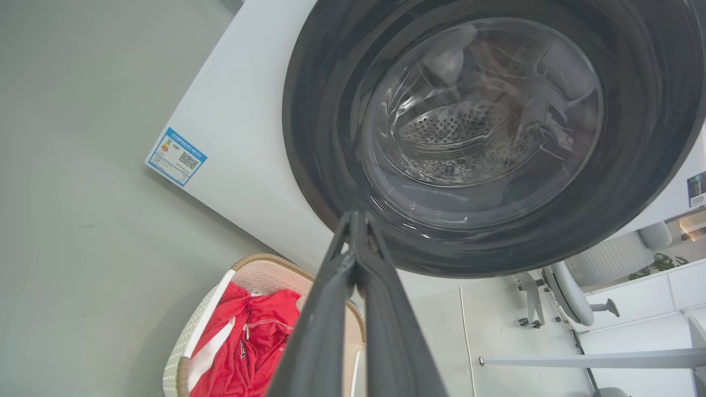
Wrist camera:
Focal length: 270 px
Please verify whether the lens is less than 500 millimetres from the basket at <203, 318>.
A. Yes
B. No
A

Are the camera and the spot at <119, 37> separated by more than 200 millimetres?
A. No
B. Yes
B

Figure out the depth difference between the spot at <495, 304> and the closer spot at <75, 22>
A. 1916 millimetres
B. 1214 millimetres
B

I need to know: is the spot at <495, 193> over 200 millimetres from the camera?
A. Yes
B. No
A

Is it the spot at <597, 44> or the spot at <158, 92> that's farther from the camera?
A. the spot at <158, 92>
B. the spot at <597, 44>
A

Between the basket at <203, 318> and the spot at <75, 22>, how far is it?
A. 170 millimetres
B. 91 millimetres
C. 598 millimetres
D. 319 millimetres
C

